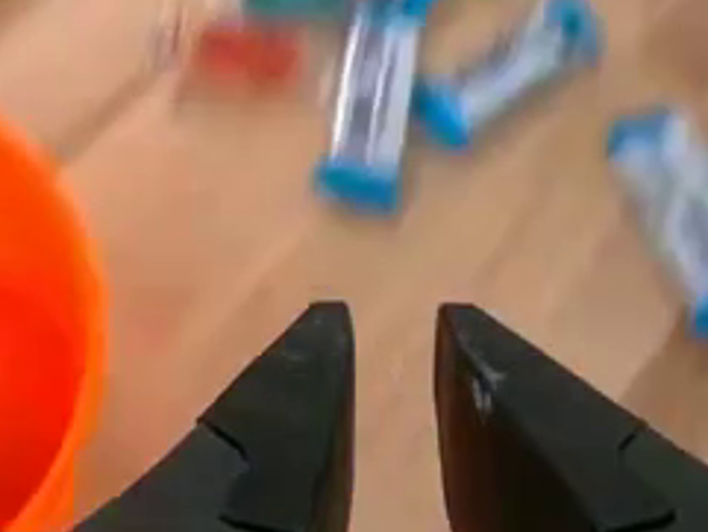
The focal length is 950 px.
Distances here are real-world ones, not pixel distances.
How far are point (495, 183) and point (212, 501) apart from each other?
13.51 inches

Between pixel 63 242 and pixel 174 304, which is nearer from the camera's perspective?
pixel 63 242

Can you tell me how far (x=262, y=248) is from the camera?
37.4cm

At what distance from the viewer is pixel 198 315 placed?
0.362m

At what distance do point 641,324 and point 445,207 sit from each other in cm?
9.1

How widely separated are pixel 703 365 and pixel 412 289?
120 millimetres

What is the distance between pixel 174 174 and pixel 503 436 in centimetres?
31.2

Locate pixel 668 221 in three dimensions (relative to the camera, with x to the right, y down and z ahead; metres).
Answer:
(0.128, -0.019, 0.393)

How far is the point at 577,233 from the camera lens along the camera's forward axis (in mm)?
396

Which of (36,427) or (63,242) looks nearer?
(63,242)

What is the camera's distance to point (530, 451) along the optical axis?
0.244 ft

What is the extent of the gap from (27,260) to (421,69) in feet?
0.608

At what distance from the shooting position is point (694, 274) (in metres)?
0.386

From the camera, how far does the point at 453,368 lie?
0.315 feet

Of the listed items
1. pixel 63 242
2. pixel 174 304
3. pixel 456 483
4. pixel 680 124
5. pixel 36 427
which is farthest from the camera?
pixel 680 124

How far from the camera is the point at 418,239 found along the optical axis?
38.4cm

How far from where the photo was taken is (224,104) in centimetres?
38.8

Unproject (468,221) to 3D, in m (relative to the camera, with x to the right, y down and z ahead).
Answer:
(0.046, -0.019, 0.390)

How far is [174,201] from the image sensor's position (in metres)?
0.373

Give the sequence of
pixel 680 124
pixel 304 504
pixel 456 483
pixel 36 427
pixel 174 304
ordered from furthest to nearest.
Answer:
pixel 680 124 → pixel 174 304 → pixel 36 427 → pixel 456 483 → pixel 304 504

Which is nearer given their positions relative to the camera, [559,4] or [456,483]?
[456,483]

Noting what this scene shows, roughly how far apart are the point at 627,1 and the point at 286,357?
0.392 m

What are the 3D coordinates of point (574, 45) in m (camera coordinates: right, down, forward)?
(0.096, -0.097, 0.415)
